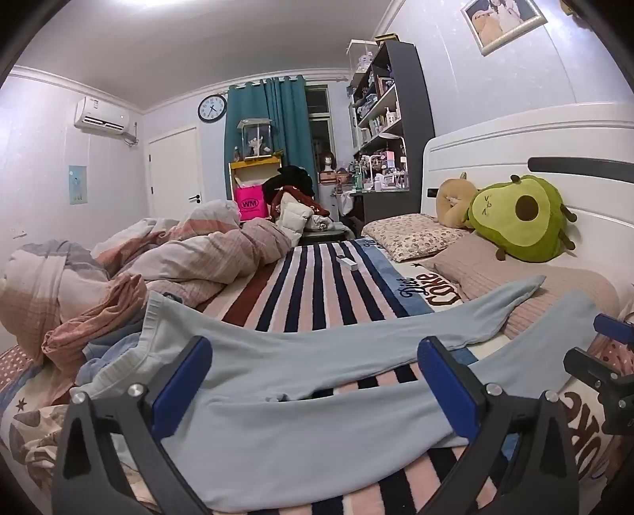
### which is deeper the rumpled duvet at (167, 258) or point (186, 206)
The farther one is point (186, 206).

### the depth at point (413, 136)?
I'd estimate 137.8 cm.

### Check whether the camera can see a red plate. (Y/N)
N

### how far is it point (487, 180) to the avocado plush at (519, 218)
~42.0 cm

